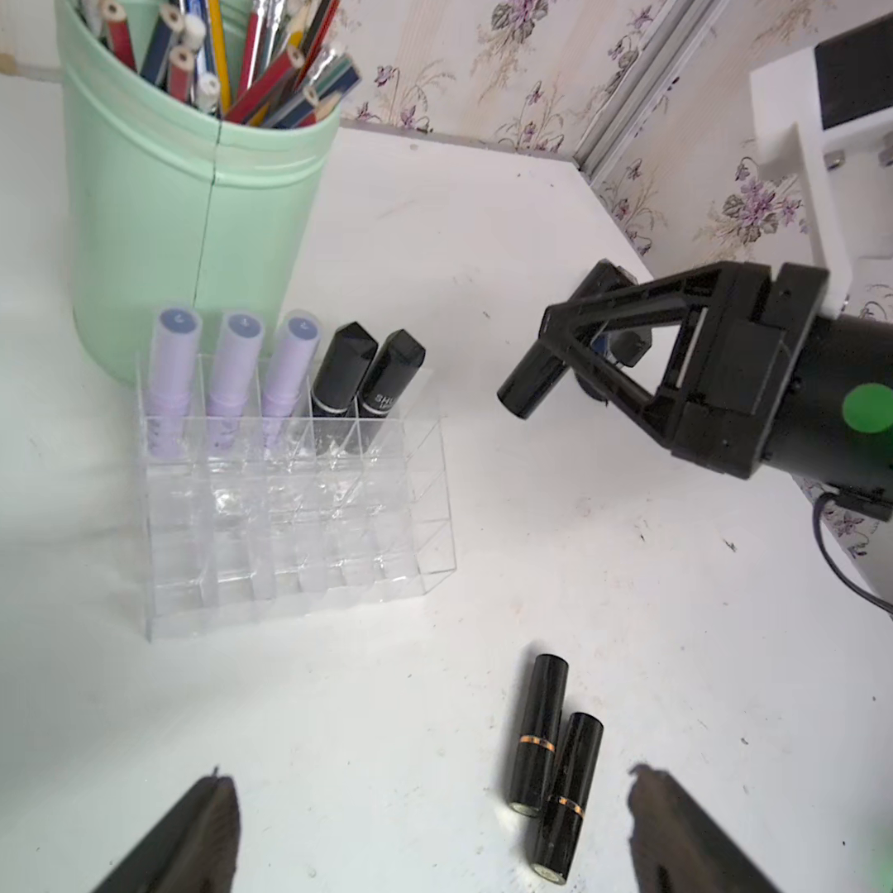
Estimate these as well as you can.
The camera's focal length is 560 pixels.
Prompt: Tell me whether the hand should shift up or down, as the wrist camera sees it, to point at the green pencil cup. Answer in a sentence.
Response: The gripper, to aim squarely at the green pencil cup, must move in the image up.

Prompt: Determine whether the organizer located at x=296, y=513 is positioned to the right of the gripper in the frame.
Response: no

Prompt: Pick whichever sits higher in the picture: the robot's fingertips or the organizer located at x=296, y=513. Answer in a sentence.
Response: In the picture, the organizer located at x=296, y=513 appears higher than the robot's fingertips.

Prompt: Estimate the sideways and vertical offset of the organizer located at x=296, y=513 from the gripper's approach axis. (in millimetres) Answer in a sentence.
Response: In gripper coordinates, pointing the fingers straight at the organizer located at x=296, y=513 calls for a shift of 77 mm left and 61 mm down.

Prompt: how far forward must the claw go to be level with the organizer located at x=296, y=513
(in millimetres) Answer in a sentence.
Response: The approach depth from the fingertips to the organizer located at x=296, y=513 is about 200 mm.

